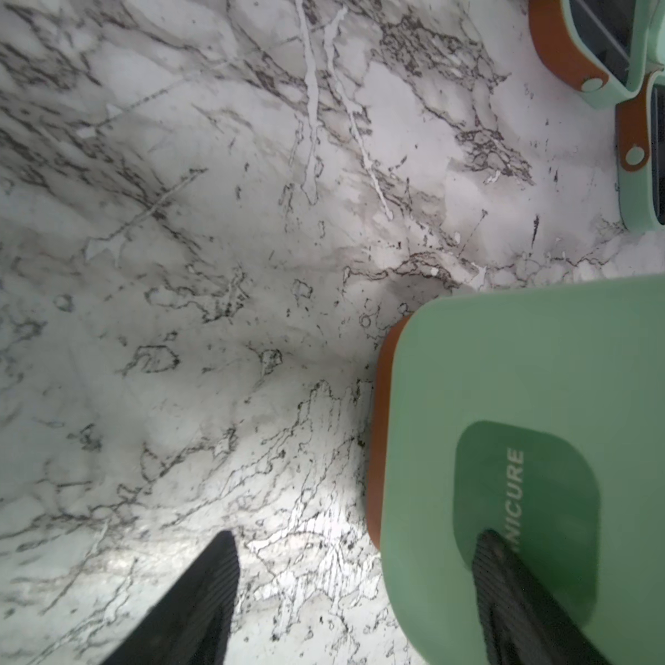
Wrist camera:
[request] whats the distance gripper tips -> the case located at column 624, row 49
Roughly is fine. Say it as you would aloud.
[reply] Thirty-two centimetres.
